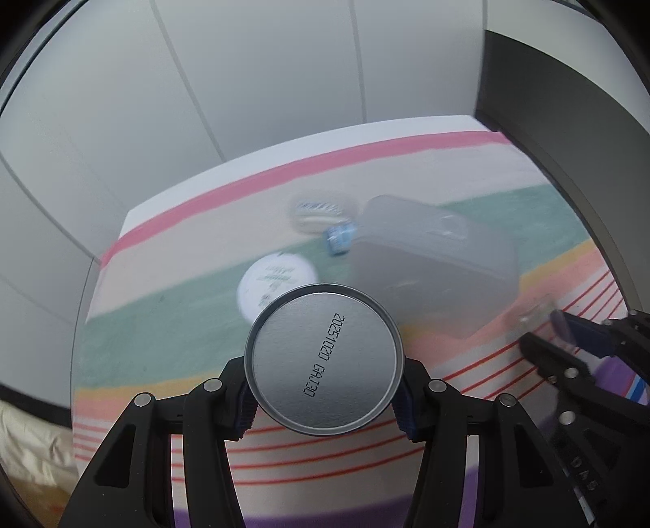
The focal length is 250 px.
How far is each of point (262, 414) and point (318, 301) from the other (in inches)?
3.77

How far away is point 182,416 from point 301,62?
740 mm

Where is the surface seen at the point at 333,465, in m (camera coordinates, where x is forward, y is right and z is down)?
(0.116, 0.006, 0.113)

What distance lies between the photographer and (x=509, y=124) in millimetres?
958

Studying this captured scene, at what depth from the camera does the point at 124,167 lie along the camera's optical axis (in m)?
0.590

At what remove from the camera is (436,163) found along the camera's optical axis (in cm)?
22.5

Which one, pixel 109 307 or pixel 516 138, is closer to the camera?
pixel 109 307

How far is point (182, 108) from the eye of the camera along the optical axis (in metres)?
0.508

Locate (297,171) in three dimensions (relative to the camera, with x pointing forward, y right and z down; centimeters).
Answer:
(24.5, -2.7, -10.8)

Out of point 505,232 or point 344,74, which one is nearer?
point 505,232

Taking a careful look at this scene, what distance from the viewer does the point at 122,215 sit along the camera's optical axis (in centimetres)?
74.5

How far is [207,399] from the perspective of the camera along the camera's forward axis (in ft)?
0.226

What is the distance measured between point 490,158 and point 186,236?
35.2 centimetres

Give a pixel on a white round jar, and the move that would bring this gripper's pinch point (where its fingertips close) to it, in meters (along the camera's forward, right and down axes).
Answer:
(276, 280), offset (0.034, -0.031, -0.031)

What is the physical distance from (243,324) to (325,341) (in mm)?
101

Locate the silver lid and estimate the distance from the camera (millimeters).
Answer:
(324,358), 84 millimeters

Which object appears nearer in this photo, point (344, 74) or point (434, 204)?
point (434, 204)

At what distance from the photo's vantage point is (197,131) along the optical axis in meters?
0.590

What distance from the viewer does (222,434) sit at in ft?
0.205
